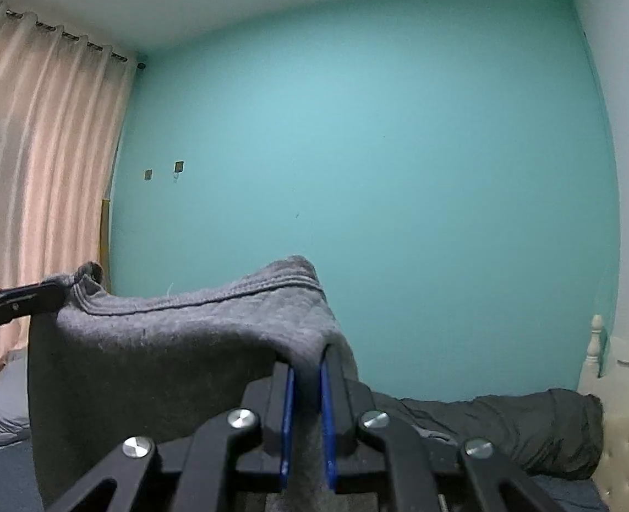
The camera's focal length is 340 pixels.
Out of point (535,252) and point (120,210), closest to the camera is point (535,252).
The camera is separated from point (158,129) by 1.91 m.
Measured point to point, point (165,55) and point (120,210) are 1.18 m apart.
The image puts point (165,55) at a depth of 1.97 m.
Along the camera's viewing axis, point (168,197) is 1.84 m out.
